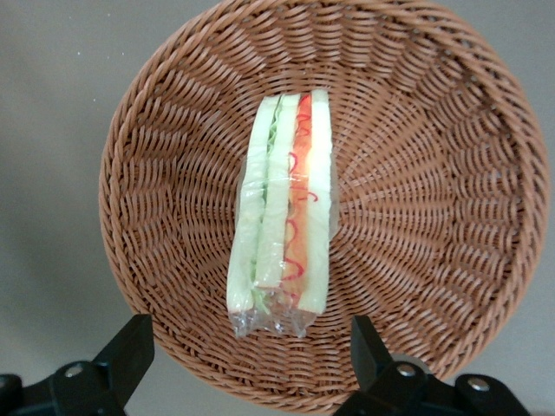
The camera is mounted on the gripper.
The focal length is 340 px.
The actual distance between the reddish-brown wicker basket @ (451, 157) and the wrapped sandwich @ (284, 216) is close to 149 mm.
The distance from the camera to the wrapped sandwich @ (284, 216) is 173 mm.
The reddish-brown wicker basket @ (451, 157) lies at roughly 245 mm from the camera.
The point at (358, 392) appears at a camera distance of 88 mm.
